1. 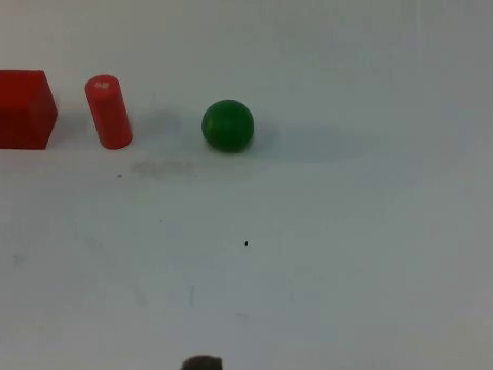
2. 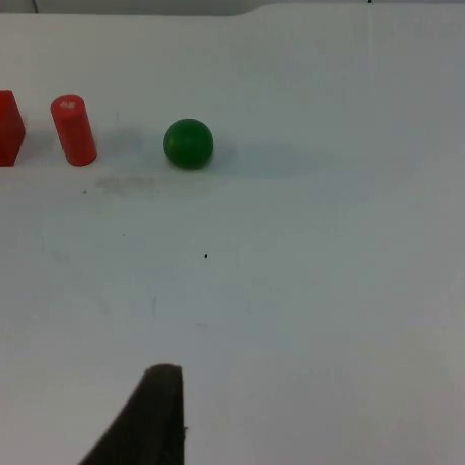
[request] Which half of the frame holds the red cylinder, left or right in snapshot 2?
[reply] left
